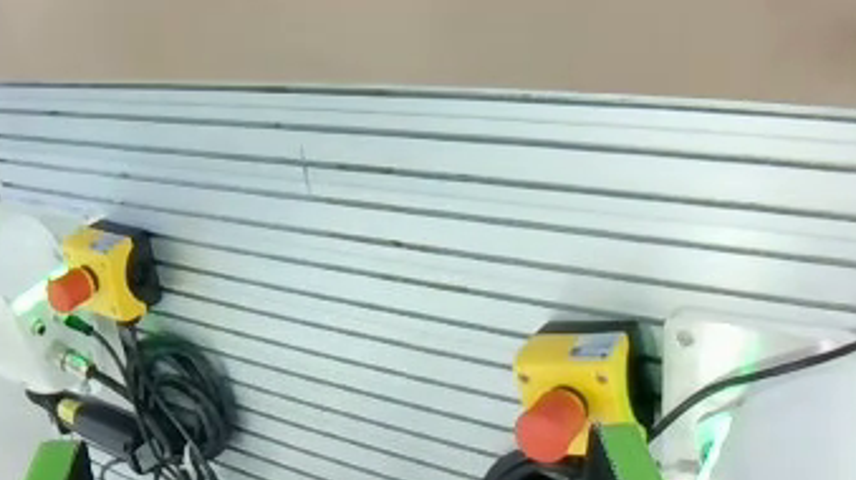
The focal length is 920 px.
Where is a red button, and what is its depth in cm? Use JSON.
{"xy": [546, 428], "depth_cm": 55.2}
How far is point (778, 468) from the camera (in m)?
0.45
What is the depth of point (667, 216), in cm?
55.2
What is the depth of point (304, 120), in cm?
70.3
